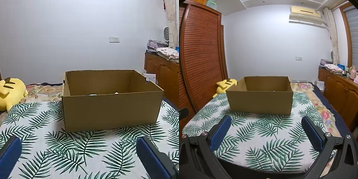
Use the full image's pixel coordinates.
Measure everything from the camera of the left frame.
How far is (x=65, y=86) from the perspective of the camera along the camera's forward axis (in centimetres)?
46.0

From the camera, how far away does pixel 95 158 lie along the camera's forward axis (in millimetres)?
310

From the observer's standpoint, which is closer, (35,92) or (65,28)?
(35,92)

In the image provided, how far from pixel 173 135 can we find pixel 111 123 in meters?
0.211

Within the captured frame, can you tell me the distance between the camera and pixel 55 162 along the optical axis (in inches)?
11.54

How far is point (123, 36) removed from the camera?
83.35 inches

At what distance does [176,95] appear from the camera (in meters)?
1.581

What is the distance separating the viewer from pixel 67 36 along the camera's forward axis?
1.973m

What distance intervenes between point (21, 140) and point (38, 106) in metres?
0.204

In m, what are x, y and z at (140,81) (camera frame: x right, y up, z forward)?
(0.205, 0.034, 0.538)

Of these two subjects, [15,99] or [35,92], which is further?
[35,92]

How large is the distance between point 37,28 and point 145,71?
190.3 cm

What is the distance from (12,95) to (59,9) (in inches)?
58.52

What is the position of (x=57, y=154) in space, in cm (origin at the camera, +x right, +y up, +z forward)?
(-7.8, -16.2, 31.9)

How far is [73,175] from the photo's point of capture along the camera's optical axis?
0.263m

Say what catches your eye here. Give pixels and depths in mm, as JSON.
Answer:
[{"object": "yellow plush toy", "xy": [7, 95], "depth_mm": 906}, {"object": "brown cardboard box", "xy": [113, 105], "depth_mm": 378}]

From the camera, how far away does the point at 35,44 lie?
75.54 inches
